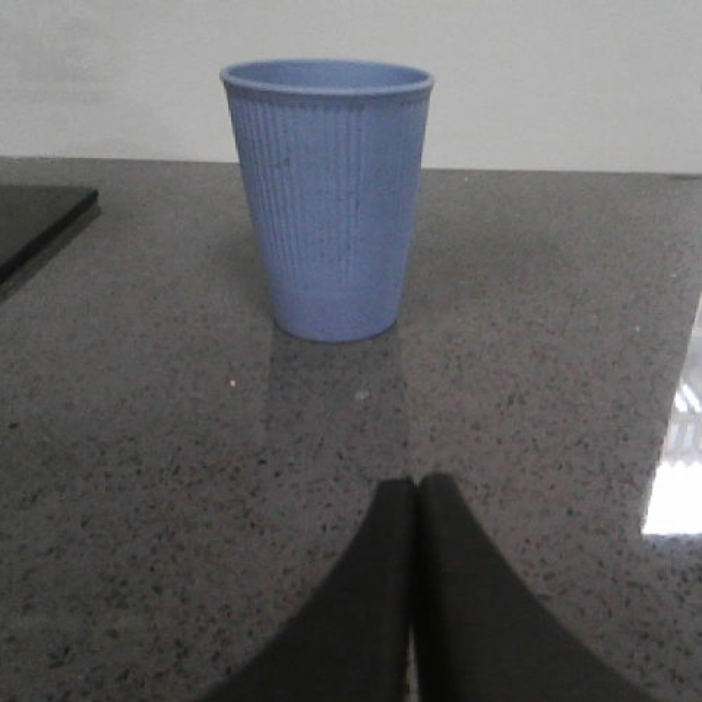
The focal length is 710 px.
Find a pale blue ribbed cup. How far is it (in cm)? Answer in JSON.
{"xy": [328, 132], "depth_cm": 25.0}
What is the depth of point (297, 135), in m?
0.251
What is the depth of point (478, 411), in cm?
26.3
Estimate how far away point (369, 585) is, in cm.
7.6
